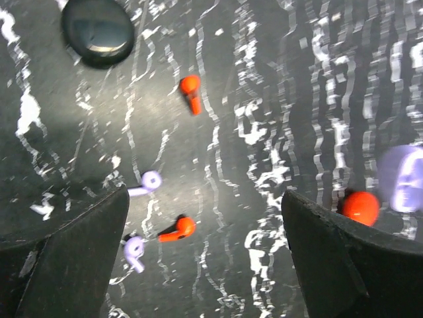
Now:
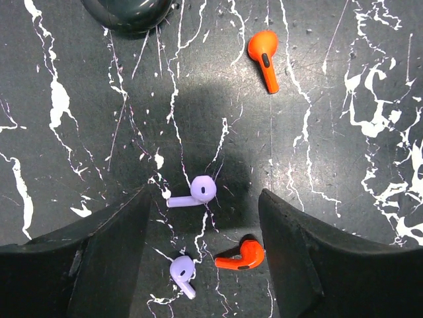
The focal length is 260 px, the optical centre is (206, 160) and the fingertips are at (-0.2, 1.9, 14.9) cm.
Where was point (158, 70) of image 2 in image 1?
[117, 94]
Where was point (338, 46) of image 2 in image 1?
[230, 89]
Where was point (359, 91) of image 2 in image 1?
[243, 116]
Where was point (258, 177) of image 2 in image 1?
[188, 172]
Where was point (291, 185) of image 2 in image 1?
[208, 176]
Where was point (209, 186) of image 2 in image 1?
[156, 178]
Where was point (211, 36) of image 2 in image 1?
[155, 75]
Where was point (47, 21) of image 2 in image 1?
[23, 47]
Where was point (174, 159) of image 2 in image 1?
[128, 160]
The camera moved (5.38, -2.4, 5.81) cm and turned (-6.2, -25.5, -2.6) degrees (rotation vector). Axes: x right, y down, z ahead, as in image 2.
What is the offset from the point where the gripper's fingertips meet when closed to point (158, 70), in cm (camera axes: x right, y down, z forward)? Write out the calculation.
Same point in image 1: (117, 94)
Lens distortion: small
Without the rotation = (117, 94) rotated by (6.2, 25.5, 2.6) degrees = (239, 65)
Parallax in x = 239 − 158 = 81 px
Pixels from centre = 239 − 206 = 33 px
Depth = (focal length × move right − pixels from centre × move ahead) / parallax = (260 × 5.38 − 33 × 5.81) / 81 = (1398.8 − 191.73) / 81 = 1207.07 / 81 = 14.9 cm
Right of the camera = (x − centre x) × depth / focal length = (158 − 206) × 14.9 / 260 = -2.8 cm
Down from the camera = (y − centre y) × depth / focal length = (70 − 160) × 14.9 / 260 = -5.2 cm
Offset = (right, down, depth) − fingertips = (-2.8, -5.2, 14.9) − (-0.2, 1.9, 14.9) = (-2.6, -7.1, 0.0) cm
Would closing now pinch that exact spot? no
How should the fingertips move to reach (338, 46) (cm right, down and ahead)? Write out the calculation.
Same point in image 1: (230, 89)
Lens distortion: small
Without the rotation = (230, 89) rotated by (6.2, 25.5, 2.6) degrees = (370, 47)
Parallax in x = 370 − 338 = 32 px
Pixels from centre = 370 − 206 = 164 px
Depth = (focal length × move right − pixels from centre × move ahead) / parallax = (260 × 5.38 − 164 × 5.81) / 32 = (1398.8 − 952.84) / 32 = 445.96 / 32 = 13.9 cm
Right of the camera ≈ 7.1 cm
Down from the camera ≈ -6.3 cm
Offset = (right, down, depth) − fingertips = (7.1, -6.3, 13.9) − (-0.2, 1.9, 14.9) = (7.3, -8.2, -1.0) cm
Would closing now pinch that exact spot? no
